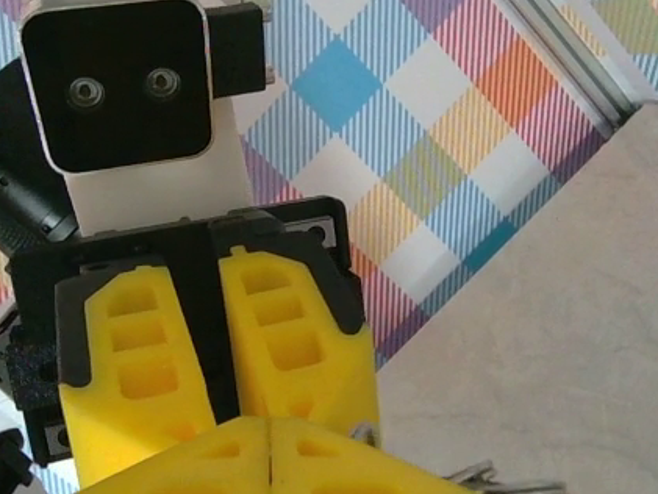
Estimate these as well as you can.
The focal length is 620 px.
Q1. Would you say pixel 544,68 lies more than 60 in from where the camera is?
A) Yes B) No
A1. B

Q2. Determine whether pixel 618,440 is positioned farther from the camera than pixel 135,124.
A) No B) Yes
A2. B

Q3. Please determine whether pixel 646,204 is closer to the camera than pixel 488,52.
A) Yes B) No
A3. A

